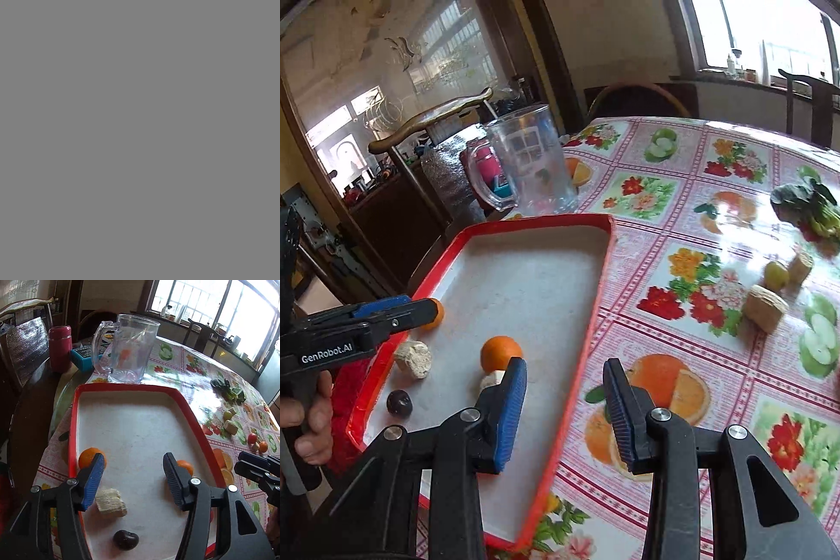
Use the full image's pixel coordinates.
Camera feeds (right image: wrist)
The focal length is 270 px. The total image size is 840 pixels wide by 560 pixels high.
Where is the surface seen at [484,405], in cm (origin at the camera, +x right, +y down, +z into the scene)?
(-2.6, 4.3, 8.2)

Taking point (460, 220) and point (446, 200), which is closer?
point (460, 220)

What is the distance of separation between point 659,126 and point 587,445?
0.47 m

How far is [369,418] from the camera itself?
189 millimetres

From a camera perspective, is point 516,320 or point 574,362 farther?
point 516,320

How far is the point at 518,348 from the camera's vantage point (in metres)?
0.19

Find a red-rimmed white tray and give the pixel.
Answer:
(598, 276)

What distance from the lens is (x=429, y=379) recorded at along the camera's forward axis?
0.717 feet

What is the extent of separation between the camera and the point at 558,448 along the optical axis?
0.13 metres

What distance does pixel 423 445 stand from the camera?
0.199 feet

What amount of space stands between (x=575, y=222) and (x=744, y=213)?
0.20m

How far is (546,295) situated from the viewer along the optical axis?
0.25 metres

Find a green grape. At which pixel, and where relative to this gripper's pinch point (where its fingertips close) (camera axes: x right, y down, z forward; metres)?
(775, 276), offset (0.183, -0.052, 0.045)

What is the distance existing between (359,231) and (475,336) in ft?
3.48

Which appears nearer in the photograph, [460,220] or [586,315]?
[586,315]

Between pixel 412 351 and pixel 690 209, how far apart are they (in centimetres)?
33.7

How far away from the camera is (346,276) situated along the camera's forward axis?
89.1cm

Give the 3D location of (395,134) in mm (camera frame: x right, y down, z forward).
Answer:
(-440, -399, 533)

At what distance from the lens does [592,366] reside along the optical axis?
0.626 feet
